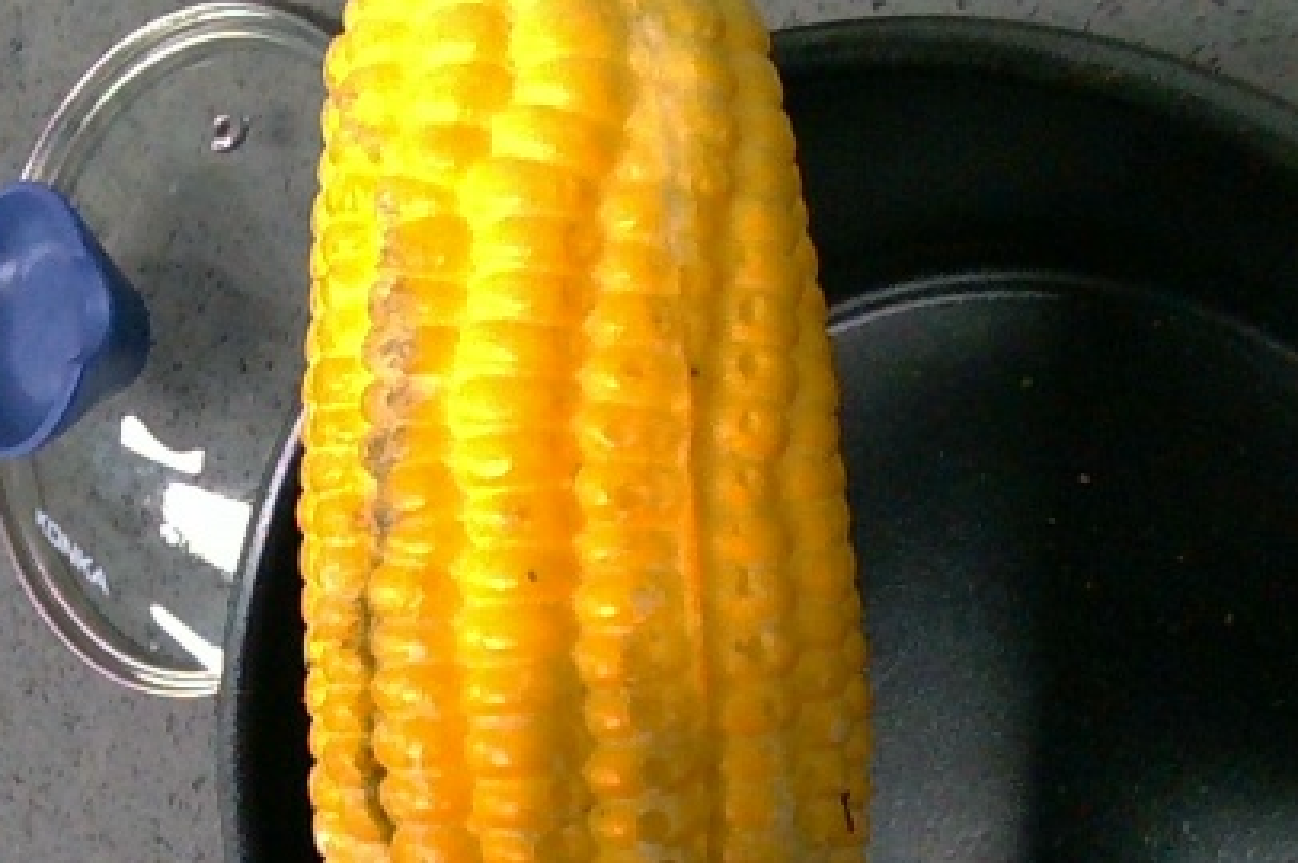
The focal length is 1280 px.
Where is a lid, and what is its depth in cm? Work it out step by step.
Pixel: (187, 145)
Edges: (118, 680), (191, 9)
Size in the image = √((191 - 118)² + (680 - 9)²) = 675 px
True size ≈ 17.8 cm
Depth = focal length × true size / size in the image = 1280 × 17.8 / 675 = 33.8 cm
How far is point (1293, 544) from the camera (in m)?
0.18
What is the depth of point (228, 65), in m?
0.32
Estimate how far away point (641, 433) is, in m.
0.09
